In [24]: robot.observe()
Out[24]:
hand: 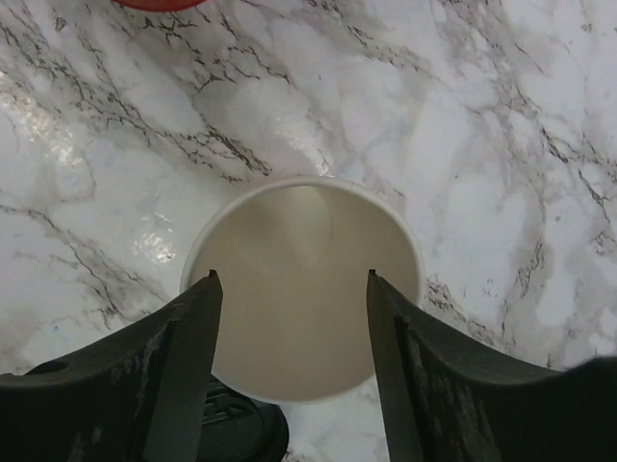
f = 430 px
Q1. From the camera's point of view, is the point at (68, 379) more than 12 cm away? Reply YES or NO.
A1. NO

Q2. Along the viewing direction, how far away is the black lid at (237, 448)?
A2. 28.9 cm

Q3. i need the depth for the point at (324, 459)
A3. 30.7 cm

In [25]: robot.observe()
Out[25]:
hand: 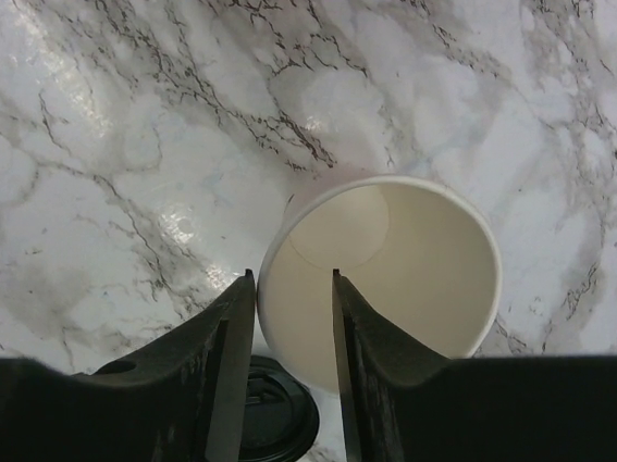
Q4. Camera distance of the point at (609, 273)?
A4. 28.3 cm

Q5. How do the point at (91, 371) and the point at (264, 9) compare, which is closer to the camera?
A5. the point at (264, 9)

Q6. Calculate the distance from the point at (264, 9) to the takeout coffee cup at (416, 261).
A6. 15.2 cm

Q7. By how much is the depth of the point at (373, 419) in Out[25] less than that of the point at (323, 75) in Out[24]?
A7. 17.3 cm

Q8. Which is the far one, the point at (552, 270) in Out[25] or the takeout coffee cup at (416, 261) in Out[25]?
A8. the point at (552, 270) in Out[25]

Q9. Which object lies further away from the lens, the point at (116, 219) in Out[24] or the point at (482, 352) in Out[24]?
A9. the point at (116, 219) in Out[24]

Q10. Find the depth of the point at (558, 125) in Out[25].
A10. 25.2 cm

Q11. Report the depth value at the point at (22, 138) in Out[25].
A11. 22.9 cm

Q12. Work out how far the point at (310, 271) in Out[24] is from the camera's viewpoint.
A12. 25.4 cm

